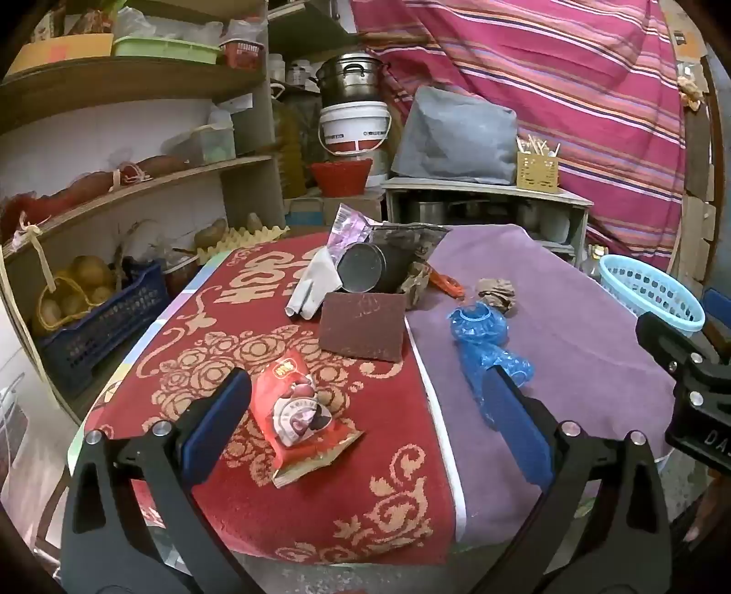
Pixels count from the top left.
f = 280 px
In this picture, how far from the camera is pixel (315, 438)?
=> I'd say 174 millimeters.
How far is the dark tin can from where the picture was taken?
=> That's 290 millimeters.
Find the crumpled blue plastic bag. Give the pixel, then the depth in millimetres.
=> (484, 338), 224 millimeters
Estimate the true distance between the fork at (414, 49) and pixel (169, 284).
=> I can't tell, because I don't see any fork.
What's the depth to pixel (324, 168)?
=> I'd say 894 millimeters.
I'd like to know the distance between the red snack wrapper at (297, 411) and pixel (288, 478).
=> Close to 45 millimeters.
